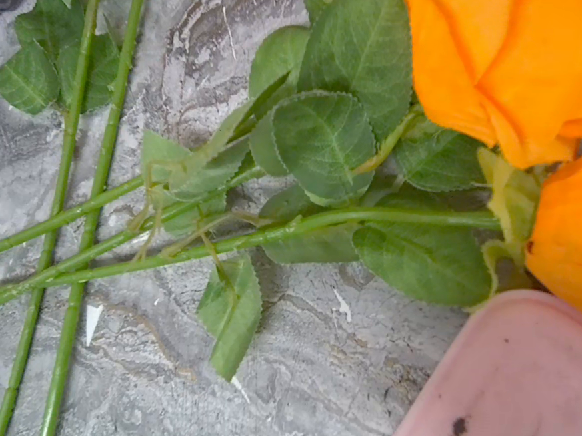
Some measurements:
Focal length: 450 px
Checking: how far is the spot at pixel (485,428) from my camera right now, in inches?
Seen from the camera, the spot at pixel (485,428) lies at a depth of 4.8 inches.
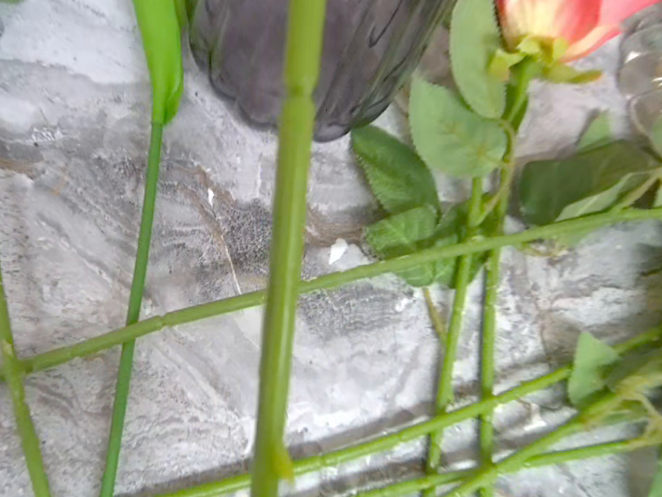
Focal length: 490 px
Checking: how far is the spot at pixel (101,125) from my camera right now, in inches?
Seen from the camera, the spot at pixel (101,125) lies at a depth of 7.9 inches.
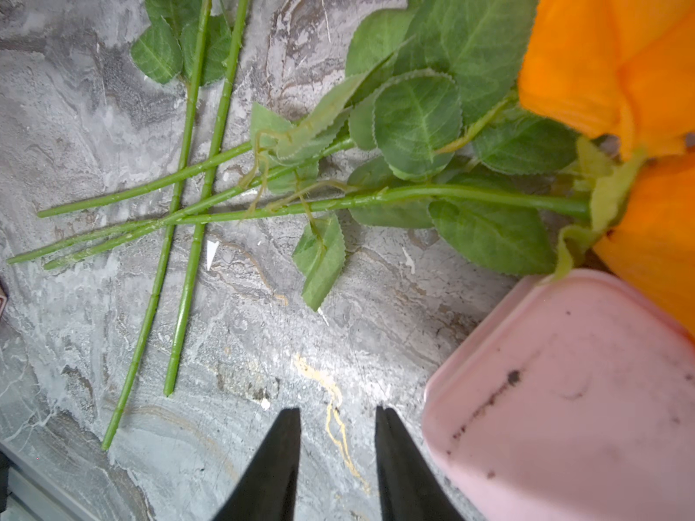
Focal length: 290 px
Checking: how far is the spot at pixel (215,244) from my camera right now, in inches?
Seen from the camera, the spot at pixel (215,244) lies at a depth of 7.4 inches.
